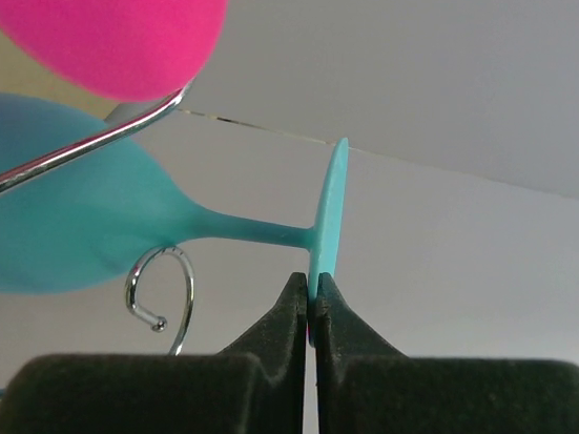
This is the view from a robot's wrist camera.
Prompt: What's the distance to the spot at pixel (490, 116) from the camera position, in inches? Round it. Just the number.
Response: 18

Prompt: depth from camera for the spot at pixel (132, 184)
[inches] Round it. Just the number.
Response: 6

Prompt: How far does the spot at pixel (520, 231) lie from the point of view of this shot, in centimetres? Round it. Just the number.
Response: 47

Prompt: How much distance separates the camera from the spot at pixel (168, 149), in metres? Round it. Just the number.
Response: 0.58

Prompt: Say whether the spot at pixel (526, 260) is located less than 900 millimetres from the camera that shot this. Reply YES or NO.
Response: YES.

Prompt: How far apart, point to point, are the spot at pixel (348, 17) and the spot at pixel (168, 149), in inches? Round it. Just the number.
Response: 12

